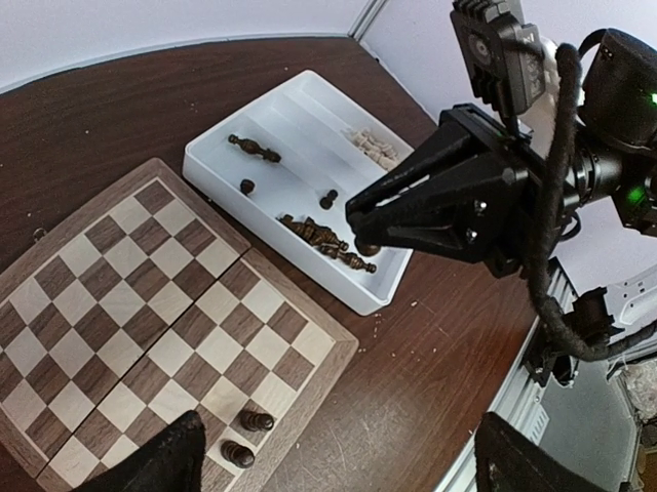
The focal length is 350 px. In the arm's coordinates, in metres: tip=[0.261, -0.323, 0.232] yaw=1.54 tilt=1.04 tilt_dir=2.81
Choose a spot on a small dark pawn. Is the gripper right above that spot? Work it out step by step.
Small dark pawn: at (233, 451)
Going straight down, the gripper lands at: (232, 434)
Gap right in the image ≈ -0.005 m
Gap up in the image ≈ -0.012 m
Image right, in the arm's axes = (cos(yaw), sin(yaw)) = (cos(1.54), sin(1.54)) = (0.031, 1.000)
Image up, in the arm's axes = (-sin(yaw), cos(yaw)) = (-1.000, 0.031)
Move = gap right × image right + gap up × image up = -0.005 × (0.031, 1.000) + (-0.012) × (-1.000, 0.031) = (0.012, -0.005) m
Goal = tip + move = (0.261, -0.323) + (0.012, -0.005) = (0.273, -0.328) m
Distance to move = √(0.012² + (-0.005)²) = 0.013 m
Lined up (within 0.02 m)? 0.013 < 0.02, so yes
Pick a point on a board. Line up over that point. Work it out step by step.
Board: at (142, 313)
Going straight down, the gripper lands at: (232, 434)
Gap right in the image ≈ -0.088 m
Gap up in the image ≈ 0.086 m
Image right, in the arm's axes = (cos(yaw), sin(yaw)) = (cos(1.54), sin(1.54)) = (0.031, 1.000)
Image up, in the arm's axes = (-sin(yaw), cos(yaw)) = (-1.000, 0.031)
Move = gap right × image right + gap up × image up = -0.088 × (0.031, 1.000) + 0.086 × (-1.000, 0.031) = (-0.089, -0.085) m
Goal = tip + move = (0.261, -0.323) + (-0.089, -0.085) = (0.172, -0.408) m
Distance to move = √((-0.089)² + (-0.085)²) = 0.123 m
Already lined up (within 0.02 m)? 0.123 ≥ 0.02, so no
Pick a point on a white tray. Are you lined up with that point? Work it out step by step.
White tray: at (302, 118)
Going straight down, the gripper lands at: (232, 434)
Gap right in the image ≈ 0.033 m
Gap up in the image ≈ 0.393 m
Image right, in the arm's axes = (cos(yaw), sin(yaw)) = (cos(1.54), sin(1.54)) = (0.031, 1.000)
Image up, in the arm's axes = (-sin(yaw), cos(yaw)) = (-1.000, 0.031)
Move = gap right × image right + gap up × image up = 0.033 × (0.031, 1.000) + 0.393 × (-1.000, 0.031) = (-0.392, 0.045) m
Goal = tip + move = (0.261, -0.323) + (-0.392, 0.045) = (-0.131, -0.278) m
Distance to move = √((-0.392)² + 0.045²) = 0.395 m
Lined up (within 0.02 m)? 0.395 ≥ 0.02, so no
